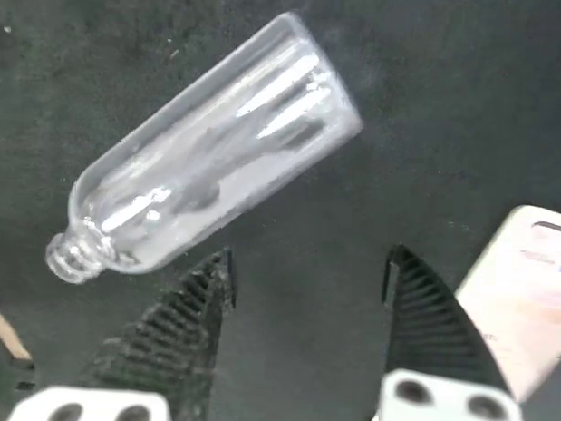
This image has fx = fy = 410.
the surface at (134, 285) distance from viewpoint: 175 mm
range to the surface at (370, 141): 155 mm
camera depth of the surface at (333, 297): 187 mm
